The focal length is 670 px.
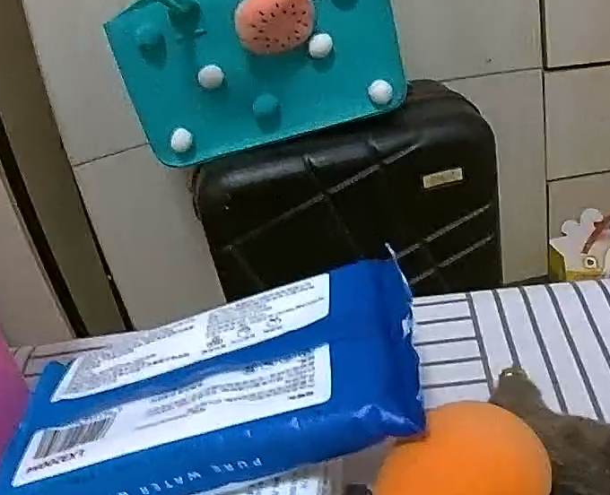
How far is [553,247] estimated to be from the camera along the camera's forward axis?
102.2cm

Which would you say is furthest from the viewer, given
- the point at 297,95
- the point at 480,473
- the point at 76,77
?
the point at 76,77

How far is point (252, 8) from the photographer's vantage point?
24.79 inches

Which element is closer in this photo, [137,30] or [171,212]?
[137,30]

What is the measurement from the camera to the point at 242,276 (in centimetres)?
76.6

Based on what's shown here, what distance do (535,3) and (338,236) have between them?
43.7 cm

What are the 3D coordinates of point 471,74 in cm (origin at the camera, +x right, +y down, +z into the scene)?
(22.3, -24.6, 89.8)

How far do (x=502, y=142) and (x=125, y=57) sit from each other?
0.56 metres

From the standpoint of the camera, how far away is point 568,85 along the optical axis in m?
0.91

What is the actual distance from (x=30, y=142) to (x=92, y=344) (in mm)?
933

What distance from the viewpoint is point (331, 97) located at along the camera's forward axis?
2.342ft

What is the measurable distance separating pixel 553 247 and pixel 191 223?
565mm

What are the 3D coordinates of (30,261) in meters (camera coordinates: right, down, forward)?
(-0.489, 0.010, 1.116)

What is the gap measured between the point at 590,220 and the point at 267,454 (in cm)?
99.4

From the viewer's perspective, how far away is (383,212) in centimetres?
74.2

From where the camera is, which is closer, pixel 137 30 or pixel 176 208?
pixel 137 30

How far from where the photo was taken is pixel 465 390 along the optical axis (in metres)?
0.19

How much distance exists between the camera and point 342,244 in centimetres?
75.4

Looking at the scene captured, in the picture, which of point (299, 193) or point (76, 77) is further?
point (76, 77)

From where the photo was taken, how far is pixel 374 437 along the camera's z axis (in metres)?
0.13

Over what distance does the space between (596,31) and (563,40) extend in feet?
0.17

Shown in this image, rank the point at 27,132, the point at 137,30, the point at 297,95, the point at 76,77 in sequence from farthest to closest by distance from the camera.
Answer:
the point at 27,132, the point at 76,77, the point at 297,95, the point at 137,30

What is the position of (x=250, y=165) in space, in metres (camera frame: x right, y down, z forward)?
(-0.060, -0.089, 0.727)
